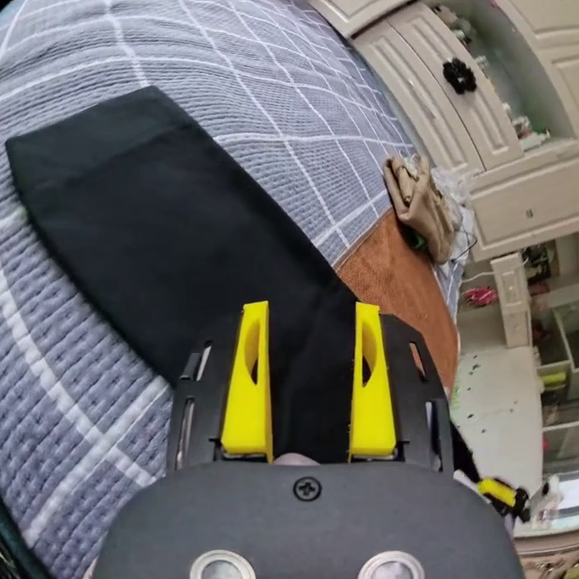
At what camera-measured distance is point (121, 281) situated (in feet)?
0.949

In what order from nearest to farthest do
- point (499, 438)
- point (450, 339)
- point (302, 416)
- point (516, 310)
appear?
point (302, 416), point (450, 339), point (499, 438), point (516, 310)

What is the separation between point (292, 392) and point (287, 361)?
61 mm

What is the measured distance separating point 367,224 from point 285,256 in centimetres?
54.7

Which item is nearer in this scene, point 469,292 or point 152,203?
point 152,203

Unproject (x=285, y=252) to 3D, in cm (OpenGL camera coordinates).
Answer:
(-0.9, 8.1, -52.4)

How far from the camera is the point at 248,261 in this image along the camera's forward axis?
45.0 cm

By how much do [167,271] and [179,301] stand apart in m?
0.051

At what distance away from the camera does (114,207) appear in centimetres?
30.4

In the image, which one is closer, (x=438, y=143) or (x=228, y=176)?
(x=228, y=176)

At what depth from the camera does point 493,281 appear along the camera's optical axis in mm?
2318

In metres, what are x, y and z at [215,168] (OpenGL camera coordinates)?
(-0.155, 0.249, -0.451)

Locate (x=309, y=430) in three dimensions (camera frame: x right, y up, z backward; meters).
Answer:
(0.037, -0.287, -0.435)

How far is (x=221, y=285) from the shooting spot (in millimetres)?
401

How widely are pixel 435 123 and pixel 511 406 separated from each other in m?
3.542

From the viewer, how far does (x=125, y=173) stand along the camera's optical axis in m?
0.321

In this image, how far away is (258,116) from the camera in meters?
0.633

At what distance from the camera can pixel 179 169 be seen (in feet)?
1.304

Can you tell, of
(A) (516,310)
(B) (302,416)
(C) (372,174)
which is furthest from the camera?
(A) (516,310)

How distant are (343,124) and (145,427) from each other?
4.527 feet

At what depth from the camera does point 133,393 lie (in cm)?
26.1

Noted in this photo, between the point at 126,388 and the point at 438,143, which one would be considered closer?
the point at 126,388

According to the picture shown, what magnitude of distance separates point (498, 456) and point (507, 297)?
6.449ft
